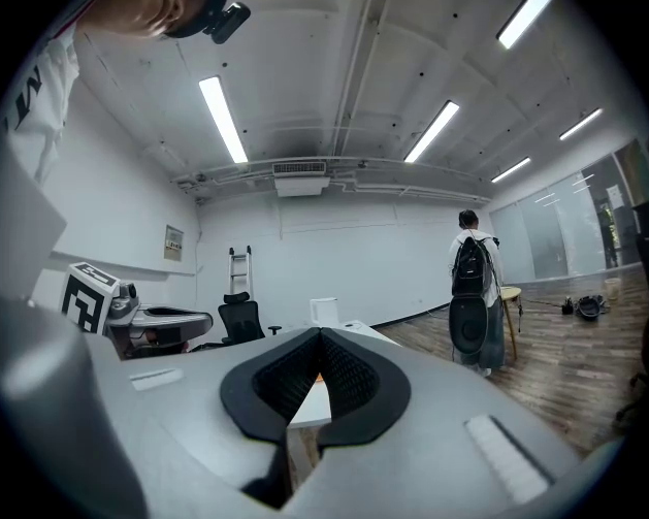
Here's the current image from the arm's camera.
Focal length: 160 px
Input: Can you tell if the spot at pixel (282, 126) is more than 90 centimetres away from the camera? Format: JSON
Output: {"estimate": true}
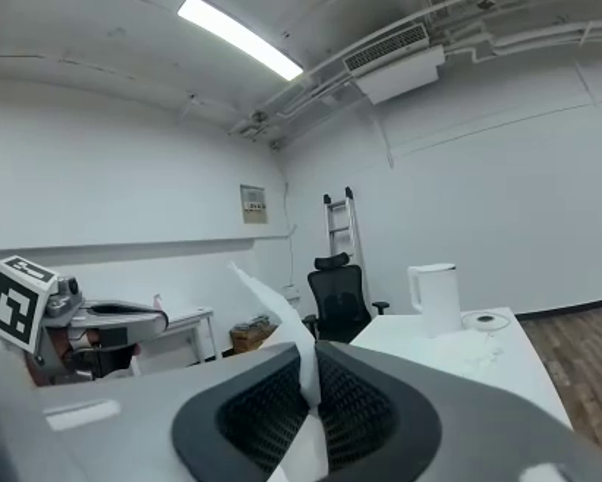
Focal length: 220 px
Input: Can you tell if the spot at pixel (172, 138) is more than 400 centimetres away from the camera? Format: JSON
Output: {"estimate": false}
